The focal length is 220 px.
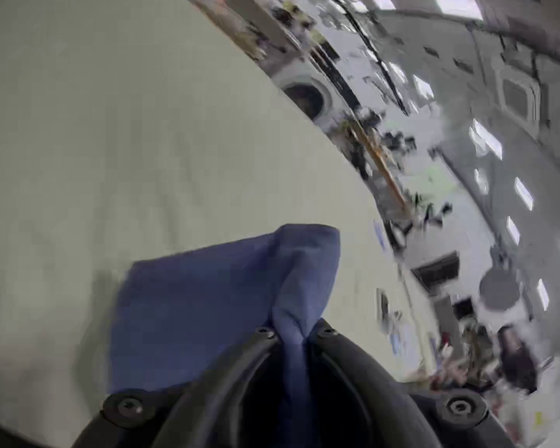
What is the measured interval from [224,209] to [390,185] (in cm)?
215.7

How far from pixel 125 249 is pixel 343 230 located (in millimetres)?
654

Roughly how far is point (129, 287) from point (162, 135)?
0.22 meters

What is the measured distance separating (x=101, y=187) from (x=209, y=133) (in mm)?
235

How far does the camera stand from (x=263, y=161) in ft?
1.63

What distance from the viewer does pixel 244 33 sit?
140.4 centimetres

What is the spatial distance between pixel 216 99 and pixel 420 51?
383.59 inches

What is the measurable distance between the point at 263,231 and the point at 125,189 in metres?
0.24

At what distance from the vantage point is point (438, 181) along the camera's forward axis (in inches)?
174.71

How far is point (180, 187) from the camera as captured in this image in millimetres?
284

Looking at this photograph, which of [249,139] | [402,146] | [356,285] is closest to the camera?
[249,139]

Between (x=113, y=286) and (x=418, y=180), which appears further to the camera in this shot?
(x=418, y=180)

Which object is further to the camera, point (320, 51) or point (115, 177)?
point (320, 51)

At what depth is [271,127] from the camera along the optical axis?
61.3cm

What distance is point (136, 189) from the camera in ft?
0.75

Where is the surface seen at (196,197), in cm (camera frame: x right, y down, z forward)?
(-12.0, -3.8, 30.3)

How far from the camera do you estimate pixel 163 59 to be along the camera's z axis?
1.067 feet

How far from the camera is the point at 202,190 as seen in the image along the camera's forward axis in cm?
31.6

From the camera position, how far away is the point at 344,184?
1.01m

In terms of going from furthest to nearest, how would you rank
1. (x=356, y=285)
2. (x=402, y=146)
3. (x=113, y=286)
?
(x=402, y=146), (x=356, y=285), (x=113, y=286)

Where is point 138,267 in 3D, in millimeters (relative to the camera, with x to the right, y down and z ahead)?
(-149, 46, 200)

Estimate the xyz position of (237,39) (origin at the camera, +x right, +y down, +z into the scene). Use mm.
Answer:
(-325, -1311, 1210)

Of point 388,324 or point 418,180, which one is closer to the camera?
point 388,324
